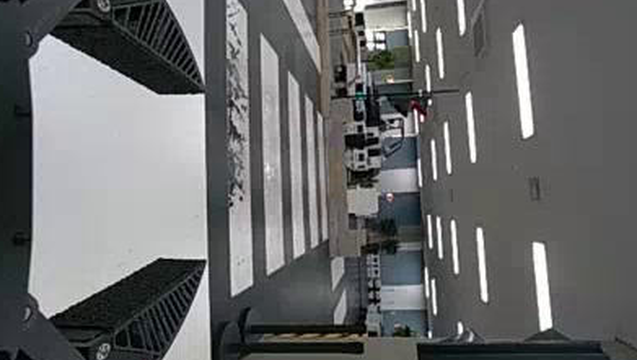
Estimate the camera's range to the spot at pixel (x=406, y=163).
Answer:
About 13.41 metres
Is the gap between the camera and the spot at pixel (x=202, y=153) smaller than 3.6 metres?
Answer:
Yep
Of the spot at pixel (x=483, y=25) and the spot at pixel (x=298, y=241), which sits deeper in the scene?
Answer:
The spot at pixel (x=483, y=25)
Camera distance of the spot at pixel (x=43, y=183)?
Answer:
About 1.13 metres
